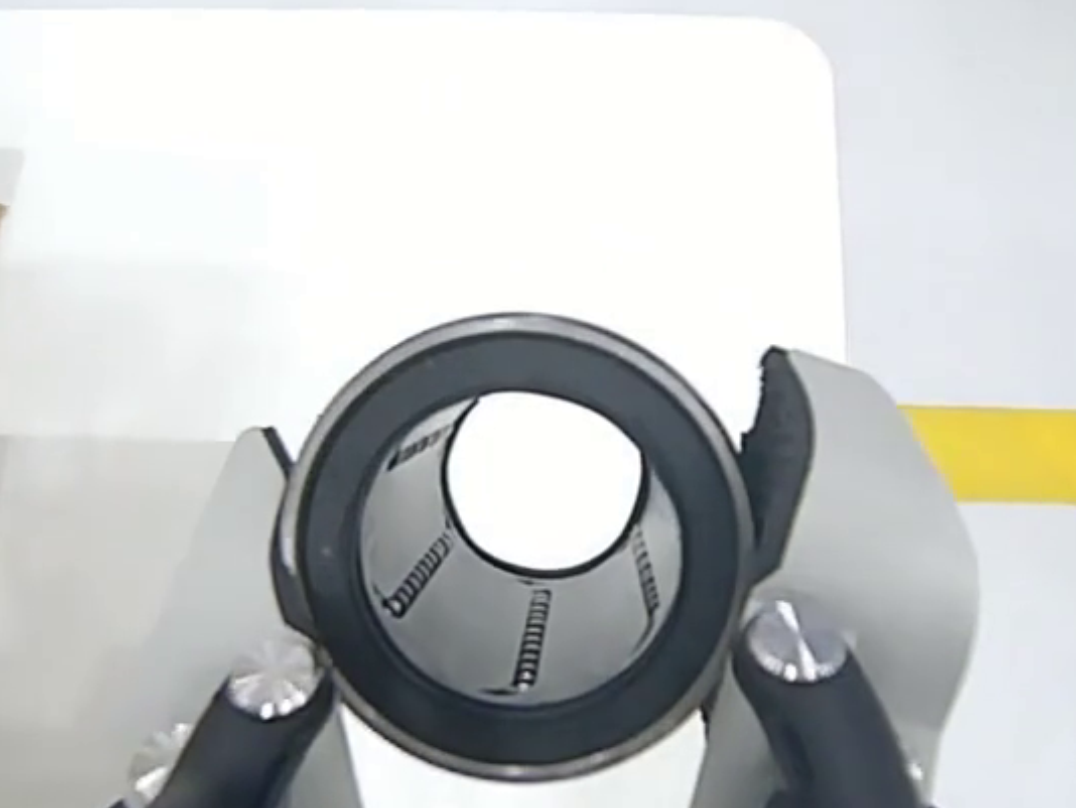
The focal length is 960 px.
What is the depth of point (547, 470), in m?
0.340
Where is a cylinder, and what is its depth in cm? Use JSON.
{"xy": [478, 661], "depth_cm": 10.7}
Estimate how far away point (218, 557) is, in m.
0.101
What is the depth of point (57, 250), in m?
0.374
